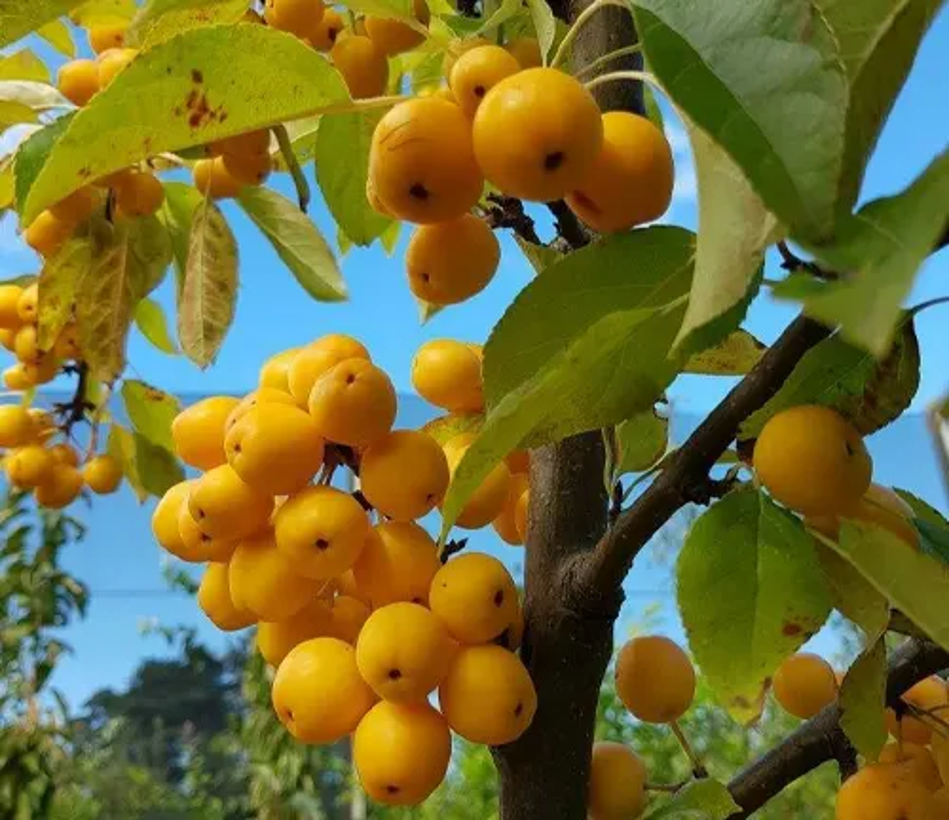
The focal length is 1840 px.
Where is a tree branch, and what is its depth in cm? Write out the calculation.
Pixel: (695, 460)
Opposite edges: (585, 587), (815, 321)
Size in pixels = √((815 − 585)² + (587 − 321)²) = 352 px
Actual size ≈ 6.7 cm
Distance = focal length × actual size ÷ size in pixels = 1840 × 6.7 ÷ 352 = 35.0 cm
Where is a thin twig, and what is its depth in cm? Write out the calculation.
Pixel: (293, 166)
Opposite edges: (278, 126), (306, 207)
Size in pixels = √((306 − 278)² + (207 − 126)²) = 86 px
Actual size ≈ 2.2 cm
Distance = focal length × actual size ÷ size in pixels = 1840 × 2.2 ÷ 86 = 47.1 cm
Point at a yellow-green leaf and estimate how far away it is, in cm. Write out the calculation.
Pixel: (185, 103)
Opposite edges: (18, 198), (317, 54)
Size in pixels = √((317 − 18)² + (198 − 54)²) = 332 px
Actual size ≈ 6.5 cm
Distance = focal length × actual size ÷ size in pixels = 1840 × 6.5 ÷ 332 = 36.0 cm
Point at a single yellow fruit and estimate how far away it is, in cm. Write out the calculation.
Pixel: (538, 133)
Opposite edges: (511, 194), (564, 74)
Size in pixels = √((564 − 511)² + (194 − 74)²) = 131 px
Actual size ≈ 2.4 cm
Distance = focal length × actual size ÷ size in pixels = 1840 × 2.4 ÷ 131 = 33.7 cm
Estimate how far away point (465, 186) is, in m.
0.354
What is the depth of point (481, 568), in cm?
39.2
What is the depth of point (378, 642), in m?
0.383
